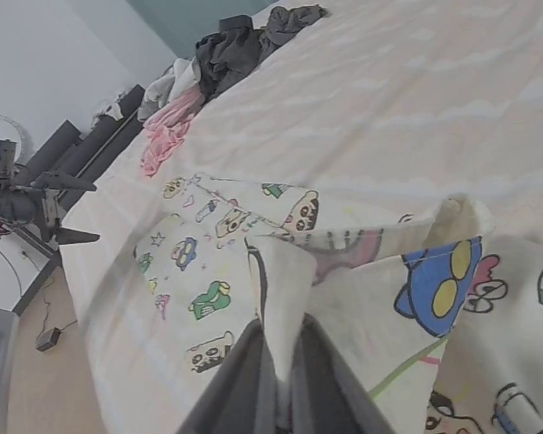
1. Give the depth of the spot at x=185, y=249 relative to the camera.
42.6 centimetres
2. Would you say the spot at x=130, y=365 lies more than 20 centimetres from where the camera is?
Yes
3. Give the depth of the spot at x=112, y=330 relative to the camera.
42.5 centimetres
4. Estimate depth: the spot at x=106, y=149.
253.4 centimetres
